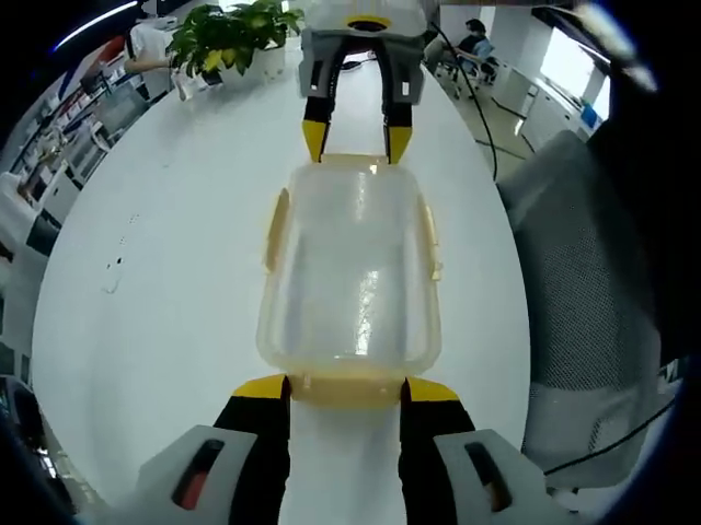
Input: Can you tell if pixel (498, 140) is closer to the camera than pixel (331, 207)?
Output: no
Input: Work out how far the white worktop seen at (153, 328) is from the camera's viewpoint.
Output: 0.198 meters
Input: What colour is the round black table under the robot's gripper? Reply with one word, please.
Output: White
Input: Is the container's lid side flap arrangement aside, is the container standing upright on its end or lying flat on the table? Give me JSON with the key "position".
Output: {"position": "lying flat"}
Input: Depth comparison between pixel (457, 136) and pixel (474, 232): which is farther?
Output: pixel (457, 136)
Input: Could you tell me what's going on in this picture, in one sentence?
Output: Two grippers with yellow-tipped fingers are at opposite ends of a clear plastic container on a white table, with a potted plant and an office in the background.
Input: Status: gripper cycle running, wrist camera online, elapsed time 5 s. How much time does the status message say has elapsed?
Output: 5 s
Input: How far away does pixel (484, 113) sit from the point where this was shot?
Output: 2.037 meters
